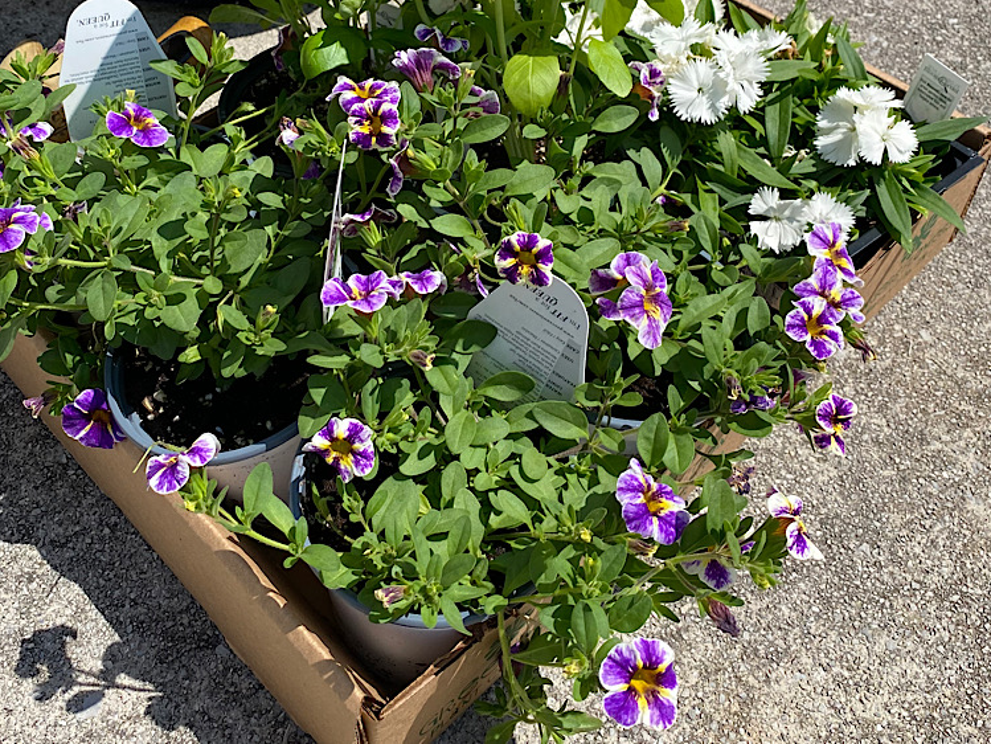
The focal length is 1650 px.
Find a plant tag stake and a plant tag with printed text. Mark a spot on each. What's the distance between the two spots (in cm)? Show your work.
Plant tag stake: pixel (334, 238), depth ≈ 72.8 cm
Plant tag with printed text: pixel (535, 338), depth ≈ 74.3 cm
Offset in the image plane ≈ 10.0 cm
Depth offset = 74.3 - 72.8 = 1.5 cm
Total distance = sqrt(offset in the image plane^2 + depth offset^2) = sqrt(10.0^2 + 1.5^2) = 10.1 cm
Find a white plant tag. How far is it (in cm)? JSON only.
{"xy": [110, 61], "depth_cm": 84.6}
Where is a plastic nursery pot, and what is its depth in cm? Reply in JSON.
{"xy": [393, 637], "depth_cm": 73.5}
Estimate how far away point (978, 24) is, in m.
1.21
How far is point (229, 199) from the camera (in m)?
0.77
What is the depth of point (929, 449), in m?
0.94
